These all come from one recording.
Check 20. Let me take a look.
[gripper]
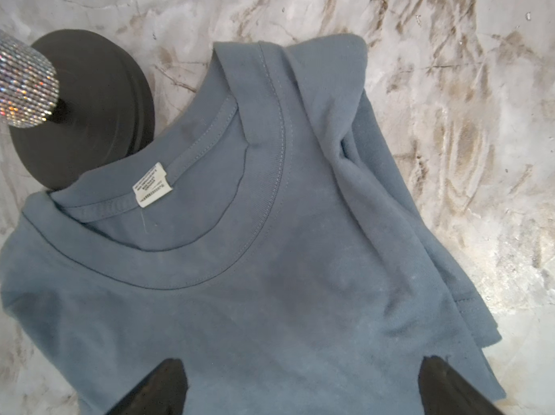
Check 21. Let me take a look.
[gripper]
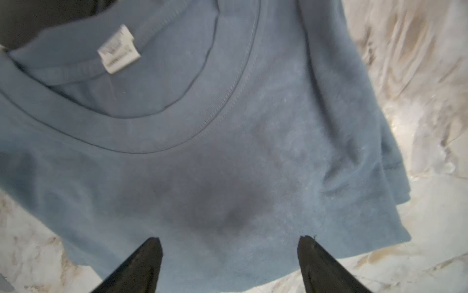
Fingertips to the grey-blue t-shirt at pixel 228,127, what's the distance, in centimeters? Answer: 7 cm
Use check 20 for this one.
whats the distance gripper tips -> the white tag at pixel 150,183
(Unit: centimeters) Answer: 15 cm
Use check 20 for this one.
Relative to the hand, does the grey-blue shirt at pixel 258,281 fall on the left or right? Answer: Left
